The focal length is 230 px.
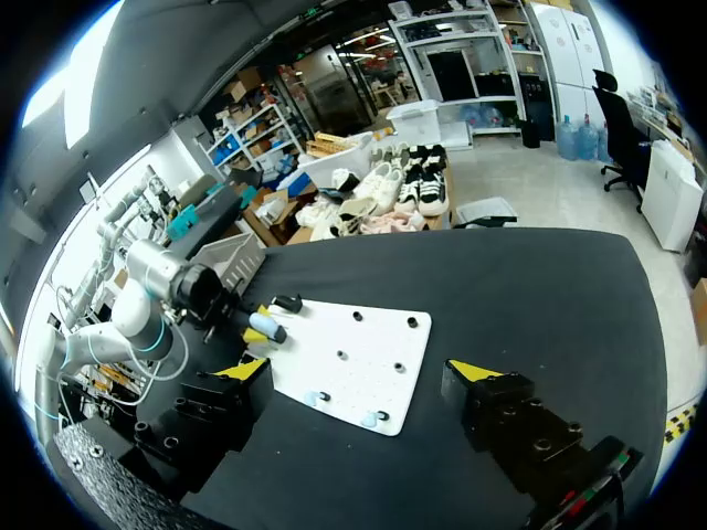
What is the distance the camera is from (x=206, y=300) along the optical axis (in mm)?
318

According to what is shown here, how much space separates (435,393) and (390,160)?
1.21 metres

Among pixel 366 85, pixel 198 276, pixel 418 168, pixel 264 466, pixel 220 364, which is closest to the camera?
pixel 264 466

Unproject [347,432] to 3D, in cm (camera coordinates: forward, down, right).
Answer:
(23.1, 18.3, -1.3)

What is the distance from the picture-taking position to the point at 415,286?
1.097 feet

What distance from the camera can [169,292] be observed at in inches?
12.06

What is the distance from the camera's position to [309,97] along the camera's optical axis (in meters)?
2.83

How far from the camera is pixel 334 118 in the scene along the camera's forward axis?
341.2 cm

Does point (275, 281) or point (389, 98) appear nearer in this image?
point (275, 281)

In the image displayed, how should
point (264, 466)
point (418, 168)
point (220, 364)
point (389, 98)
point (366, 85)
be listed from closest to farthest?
point (264, 466), point (220, 364), point (418, 168), point (366, 85), point (389, 98)

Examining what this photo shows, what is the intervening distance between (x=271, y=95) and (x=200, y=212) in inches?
93.47

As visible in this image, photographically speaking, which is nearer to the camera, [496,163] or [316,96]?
[496,163]

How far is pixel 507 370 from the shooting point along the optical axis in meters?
0.20

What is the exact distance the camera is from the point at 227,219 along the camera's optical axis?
4.414ft

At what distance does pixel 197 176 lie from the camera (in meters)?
3.68

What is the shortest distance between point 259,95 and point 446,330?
3896 millimetres

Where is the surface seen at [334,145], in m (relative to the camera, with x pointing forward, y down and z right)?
(1.208, -0.776, -0.142)

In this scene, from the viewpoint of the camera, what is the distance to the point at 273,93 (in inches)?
95.91

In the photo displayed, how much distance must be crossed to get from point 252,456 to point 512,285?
442 mm

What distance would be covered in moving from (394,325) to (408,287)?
0.07 metres

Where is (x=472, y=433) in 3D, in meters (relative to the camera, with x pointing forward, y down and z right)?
(0.062, 0.056, 0.040)

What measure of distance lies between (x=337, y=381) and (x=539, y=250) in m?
0.35

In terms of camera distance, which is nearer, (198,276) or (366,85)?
(198,276)
